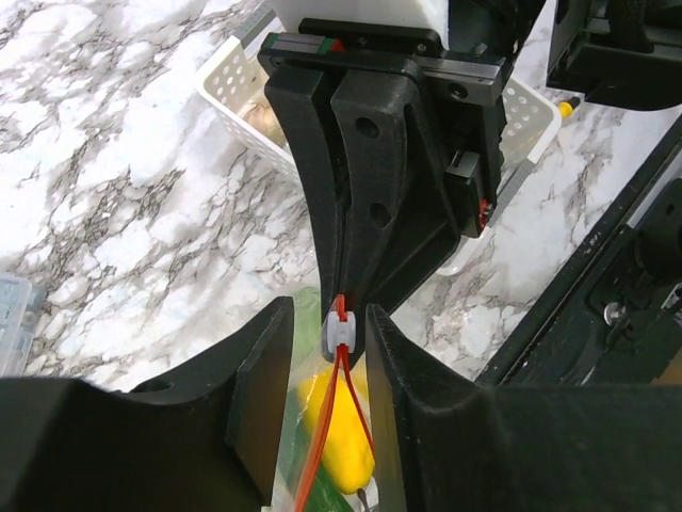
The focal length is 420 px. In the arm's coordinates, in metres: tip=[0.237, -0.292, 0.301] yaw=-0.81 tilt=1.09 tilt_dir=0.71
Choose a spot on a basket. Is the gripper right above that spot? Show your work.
Basket: pixel (230, 79)
Spot straight below the gripper: (324, 315)
Gap right in the image ~ -0.083 m
Gap up in the image ~ 0.245 m
Image right, in the arm's axes = (cos(yaw), sin(yaw)) = (cos(-0.81), sin(-0.81)) = (0.689, -0.724)
Image up, in the arm's axes = (-sin(yaw), cos(yaw)) = (0.724, 0.689)
Move = gap right * image right + gap up * image up = -0.083 * (0.689, -0.724) + 0.245 * (0.724, 0.689) = (0.120, 0.229) m
Target = tip + move = (0.237, -0.292) + (0.120, 0.229) = (0.357, -0.063) m
Length of the move = sqrt(0.120**2 + 0.229**2) = 0.259 m
Lined up (within 0.02 m)? 0.259 >= 0.02, so no
